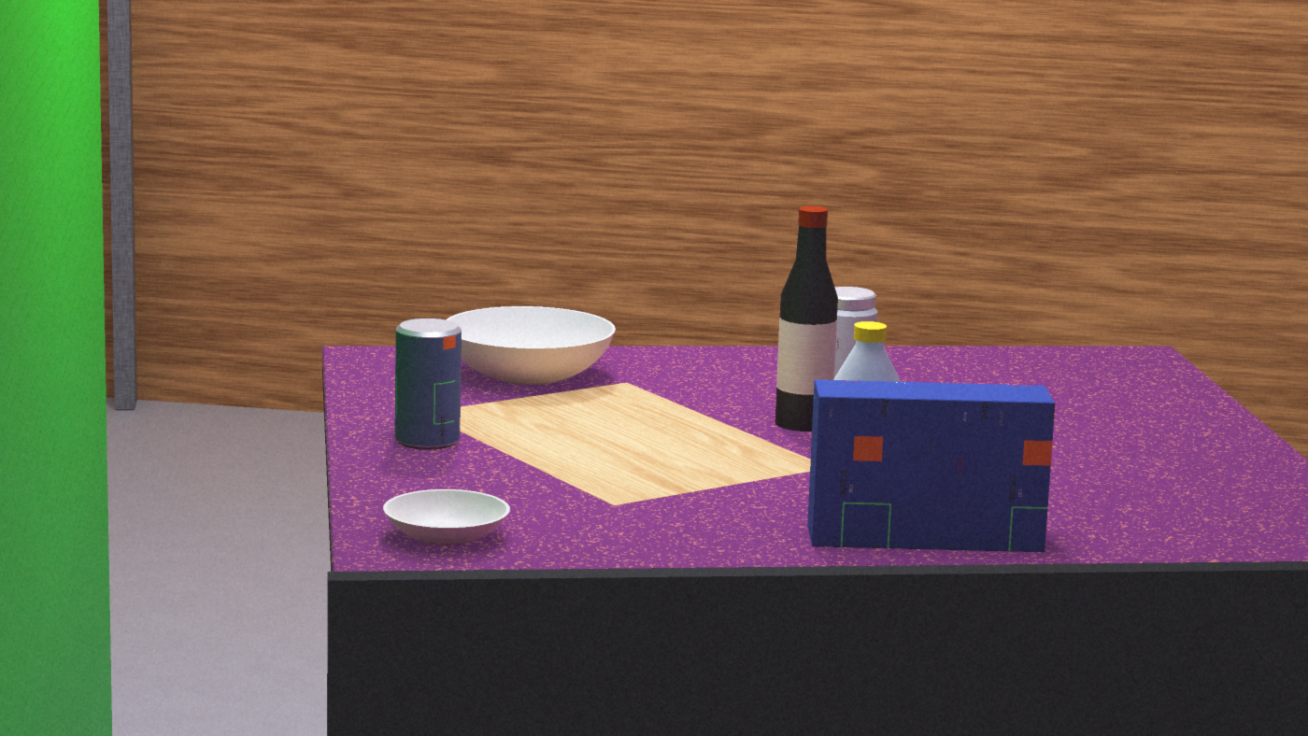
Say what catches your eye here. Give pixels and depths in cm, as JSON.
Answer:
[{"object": "bowl", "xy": [532, 331], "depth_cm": 319.9}, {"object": "bottle", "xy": [805, 324], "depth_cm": 291.4}]

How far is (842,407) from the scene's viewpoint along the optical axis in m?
2.540

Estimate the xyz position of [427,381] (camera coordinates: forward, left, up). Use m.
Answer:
(2.812, 0.226, -0.014)

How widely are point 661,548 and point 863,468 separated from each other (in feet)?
0.646

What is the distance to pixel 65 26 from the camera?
264.9 centimetres

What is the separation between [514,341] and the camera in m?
3.191

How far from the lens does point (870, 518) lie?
256.8 cm

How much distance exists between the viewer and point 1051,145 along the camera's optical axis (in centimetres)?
569.7

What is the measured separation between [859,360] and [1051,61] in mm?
3136

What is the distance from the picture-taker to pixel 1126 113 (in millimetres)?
5661

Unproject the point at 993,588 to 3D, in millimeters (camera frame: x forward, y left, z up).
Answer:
(2065, -249, -162)

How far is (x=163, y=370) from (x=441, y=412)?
11.050ft

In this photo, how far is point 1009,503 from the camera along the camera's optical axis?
8.420ft

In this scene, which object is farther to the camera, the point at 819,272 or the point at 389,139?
the point at 389,139

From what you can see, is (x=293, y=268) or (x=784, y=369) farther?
(x=293, y=268)

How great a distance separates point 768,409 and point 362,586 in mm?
1076

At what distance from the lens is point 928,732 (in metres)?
2.088

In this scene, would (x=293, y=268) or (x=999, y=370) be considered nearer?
(x=999, y=370)
